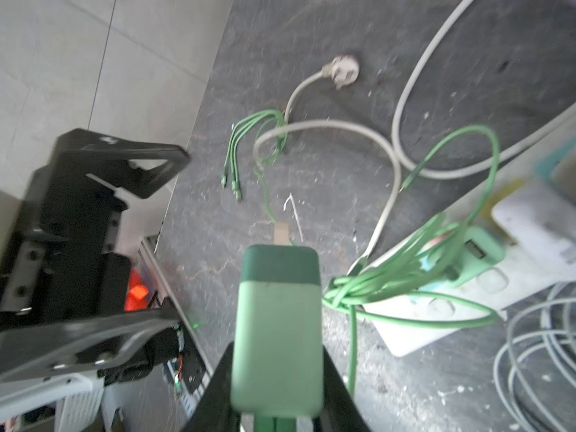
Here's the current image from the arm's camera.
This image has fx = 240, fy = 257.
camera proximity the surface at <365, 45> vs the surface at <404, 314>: The surface at <404, 314>
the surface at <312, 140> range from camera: 345 millimeters
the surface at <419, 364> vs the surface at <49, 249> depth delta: 95 millimeters
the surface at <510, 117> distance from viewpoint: 217 millimeters
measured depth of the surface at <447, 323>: 200 millimeters
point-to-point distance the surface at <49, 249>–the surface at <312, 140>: 297 millimeters
